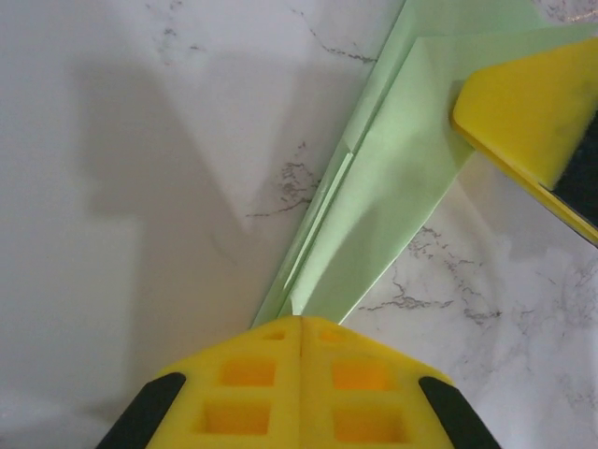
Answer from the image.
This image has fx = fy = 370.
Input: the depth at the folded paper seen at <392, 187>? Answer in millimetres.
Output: 107
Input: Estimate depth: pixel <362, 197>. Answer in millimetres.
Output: 101
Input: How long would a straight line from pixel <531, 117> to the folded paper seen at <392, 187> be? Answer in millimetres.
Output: 38
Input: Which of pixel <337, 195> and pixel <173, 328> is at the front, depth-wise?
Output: pixel <173, 328>
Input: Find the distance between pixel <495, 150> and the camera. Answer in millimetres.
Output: 95
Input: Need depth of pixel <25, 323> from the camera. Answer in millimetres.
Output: 62
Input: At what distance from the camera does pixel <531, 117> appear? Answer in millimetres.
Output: 88
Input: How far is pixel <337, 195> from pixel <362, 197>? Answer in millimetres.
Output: 9
